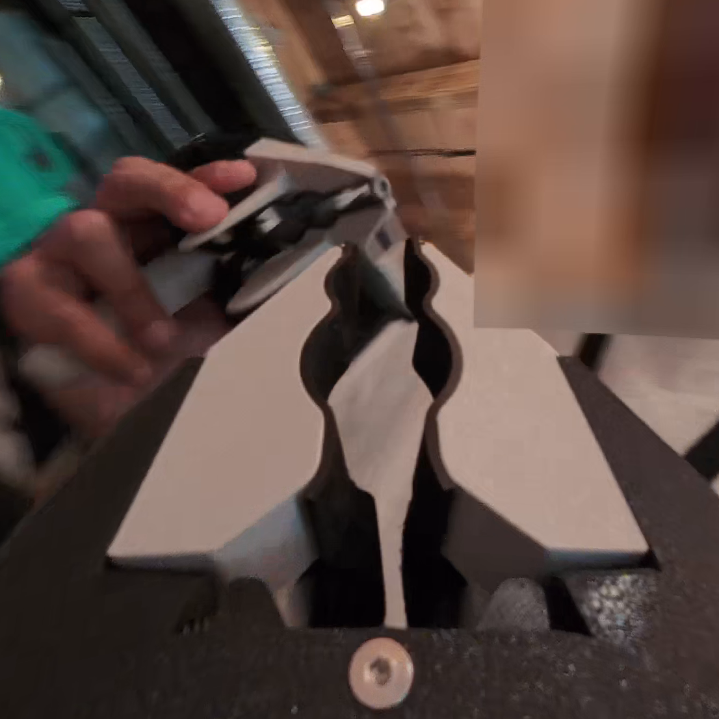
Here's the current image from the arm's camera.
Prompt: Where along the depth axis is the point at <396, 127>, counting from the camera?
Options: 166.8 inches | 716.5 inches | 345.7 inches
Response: 166.8 inches

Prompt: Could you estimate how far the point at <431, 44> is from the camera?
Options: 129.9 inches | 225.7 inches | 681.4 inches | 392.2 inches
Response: 129.9 inches

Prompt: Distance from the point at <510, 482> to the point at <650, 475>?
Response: 0.8 inches

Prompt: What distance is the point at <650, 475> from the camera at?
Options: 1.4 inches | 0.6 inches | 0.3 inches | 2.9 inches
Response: 2.9 inches

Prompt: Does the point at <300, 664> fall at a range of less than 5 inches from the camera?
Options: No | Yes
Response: Yes

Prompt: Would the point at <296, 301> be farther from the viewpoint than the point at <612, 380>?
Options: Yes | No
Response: No

